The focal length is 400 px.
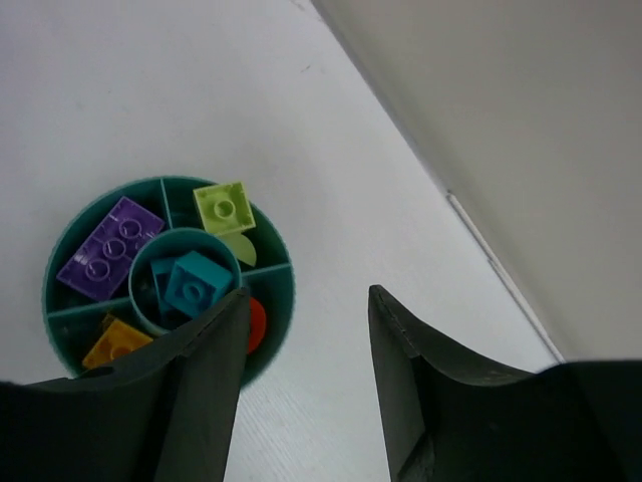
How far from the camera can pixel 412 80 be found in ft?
1.550

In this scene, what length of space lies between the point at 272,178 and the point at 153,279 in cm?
18.4

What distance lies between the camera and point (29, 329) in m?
0.283

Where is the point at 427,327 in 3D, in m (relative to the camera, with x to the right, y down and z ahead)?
(0.027, 0.021, 0.101)

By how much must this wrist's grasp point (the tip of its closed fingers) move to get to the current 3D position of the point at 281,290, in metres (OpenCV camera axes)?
(-0.025, 0.014, 0.135)

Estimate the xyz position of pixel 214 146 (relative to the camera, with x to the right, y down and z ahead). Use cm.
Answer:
(-10.4, -9.4, 37.9)

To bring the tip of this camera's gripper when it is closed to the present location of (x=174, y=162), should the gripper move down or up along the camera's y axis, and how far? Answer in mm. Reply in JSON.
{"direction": "up", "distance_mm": 93}

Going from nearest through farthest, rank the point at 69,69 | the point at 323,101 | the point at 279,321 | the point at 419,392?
the point at 419,392, the point at 279,321, the point at 69,69, the point at 323,101

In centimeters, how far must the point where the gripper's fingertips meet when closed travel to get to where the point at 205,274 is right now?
10.8

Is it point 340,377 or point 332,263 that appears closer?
point 340,377

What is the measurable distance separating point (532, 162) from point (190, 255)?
363 mm

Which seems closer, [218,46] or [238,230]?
[238,230]

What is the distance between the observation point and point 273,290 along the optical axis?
0.953 feet

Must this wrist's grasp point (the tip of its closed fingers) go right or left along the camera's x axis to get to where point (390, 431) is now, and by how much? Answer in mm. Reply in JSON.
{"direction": "right", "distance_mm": 23}

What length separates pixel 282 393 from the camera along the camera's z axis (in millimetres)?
348

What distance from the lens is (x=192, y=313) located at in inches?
9.60

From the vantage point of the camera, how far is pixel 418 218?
46.5cm

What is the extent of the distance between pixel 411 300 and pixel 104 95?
358mm

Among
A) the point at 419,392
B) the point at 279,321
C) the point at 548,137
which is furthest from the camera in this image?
the point at 548,137

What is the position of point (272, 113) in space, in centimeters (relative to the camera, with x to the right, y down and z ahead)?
(-5.3, -13.6, 41.6)

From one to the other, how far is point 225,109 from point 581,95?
13.01 inches

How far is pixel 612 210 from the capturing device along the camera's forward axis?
0.382m

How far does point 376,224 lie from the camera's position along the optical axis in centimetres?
43.7

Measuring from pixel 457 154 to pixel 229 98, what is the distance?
276 mm

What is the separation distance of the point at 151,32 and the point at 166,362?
0.402 m

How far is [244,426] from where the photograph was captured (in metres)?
0.328
